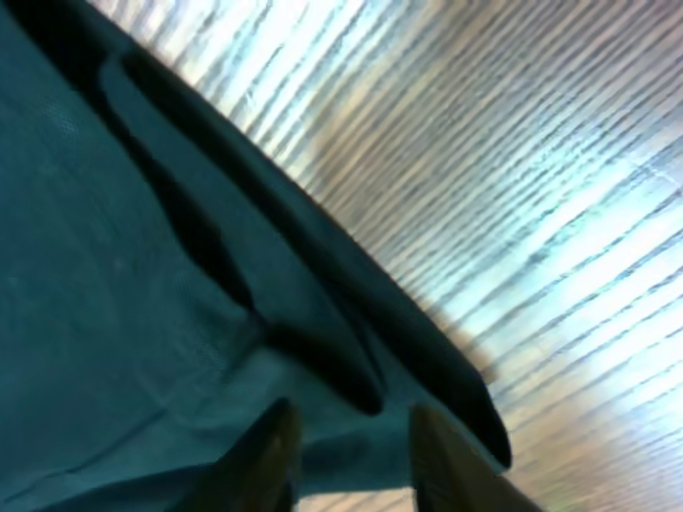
depth from camera for the spot at pixel (172, 330)
Answer:
0.158 metres
For this image, determine the depth of the spot at pixel (16, 282).
Answer:
0.159 metres
Let me know the depth of the spot at pixel (219, 51).
Answer:
0.114 metres
Work out which of the spot at pixel (337, 444) and the spot at pixel (14, 140) is closer to the camera.
Answer:
The spot at pixel (14, 140)
depth from camera for the spot at pixel (423, 398)
Answer:
0.160 metres
What's the z-distance of the spot at pixel (23, 489) from the camera?
Answer:
0.232 metres
